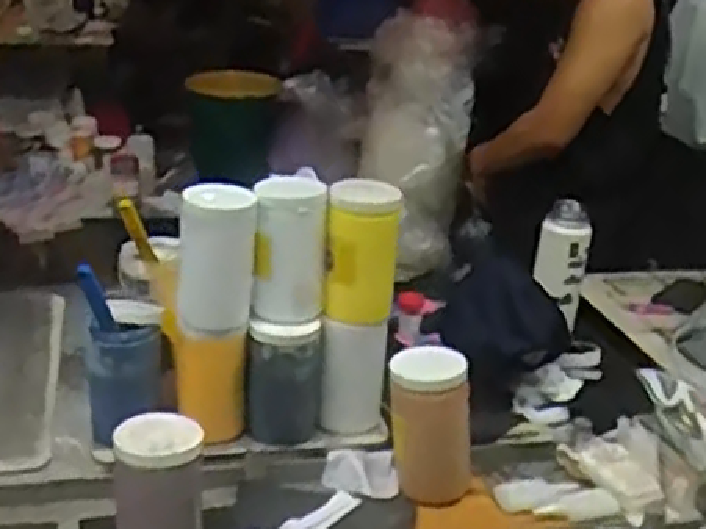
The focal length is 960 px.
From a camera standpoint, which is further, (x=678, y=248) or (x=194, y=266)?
(x=678, y=248)

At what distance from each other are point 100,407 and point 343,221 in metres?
0.40

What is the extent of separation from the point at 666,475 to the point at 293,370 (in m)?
0.49

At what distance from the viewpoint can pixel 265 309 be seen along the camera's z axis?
1259 millimetres

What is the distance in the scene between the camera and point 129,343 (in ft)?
4.05

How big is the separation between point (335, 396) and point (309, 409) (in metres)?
0.04

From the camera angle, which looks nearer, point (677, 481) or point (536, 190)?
point (677, 481)

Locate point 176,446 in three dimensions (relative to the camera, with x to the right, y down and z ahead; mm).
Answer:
(-184, 190, 999)

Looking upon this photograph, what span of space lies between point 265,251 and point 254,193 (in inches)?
3.02

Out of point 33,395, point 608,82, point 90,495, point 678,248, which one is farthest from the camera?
point 678,248

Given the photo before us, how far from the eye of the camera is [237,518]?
1185mm

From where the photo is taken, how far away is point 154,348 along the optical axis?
4.093 feet

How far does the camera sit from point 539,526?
118.7 centimetres

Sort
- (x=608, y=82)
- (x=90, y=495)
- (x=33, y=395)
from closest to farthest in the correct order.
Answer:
(x=90, y=495) < (x=33, y=395) < (x=608, y=82)

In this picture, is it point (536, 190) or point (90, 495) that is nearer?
point (90, 495)

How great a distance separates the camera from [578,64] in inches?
70.48

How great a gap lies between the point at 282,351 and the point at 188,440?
27.6 centimetres

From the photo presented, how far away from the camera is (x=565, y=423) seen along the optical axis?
1.40 m

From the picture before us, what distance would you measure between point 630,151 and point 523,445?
2.650ft

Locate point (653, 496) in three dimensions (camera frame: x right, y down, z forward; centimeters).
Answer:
(36.6, 28.3, 118.4)

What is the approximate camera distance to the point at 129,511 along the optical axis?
116.5cm

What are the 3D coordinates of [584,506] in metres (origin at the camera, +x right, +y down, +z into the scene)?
(0.287, 0.299, 1.200)

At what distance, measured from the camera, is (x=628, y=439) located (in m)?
1.27
